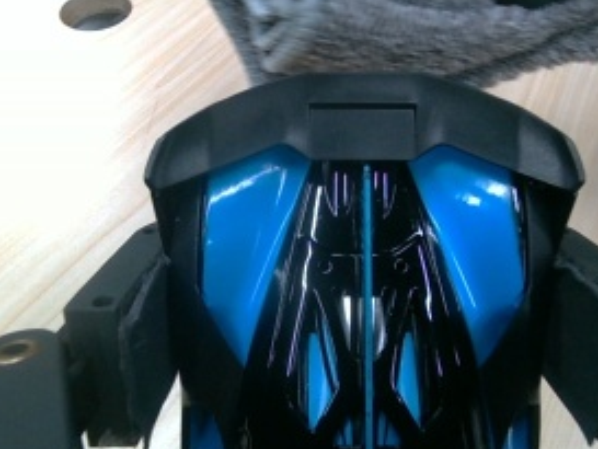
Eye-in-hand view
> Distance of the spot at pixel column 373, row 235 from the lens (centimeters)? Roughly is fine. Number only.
8
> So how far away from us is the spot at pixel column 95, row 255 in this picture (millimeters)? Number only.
229
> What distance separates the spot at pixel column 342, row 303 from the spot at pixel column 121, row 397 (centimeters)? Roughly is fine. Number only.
3
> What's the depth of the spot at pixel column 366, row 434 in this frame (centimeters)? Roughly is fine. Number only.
7
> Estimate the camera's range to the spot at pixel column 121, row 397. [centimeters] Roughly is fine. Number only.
7
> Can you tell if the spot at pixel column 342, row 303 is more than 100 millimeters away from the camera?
nope
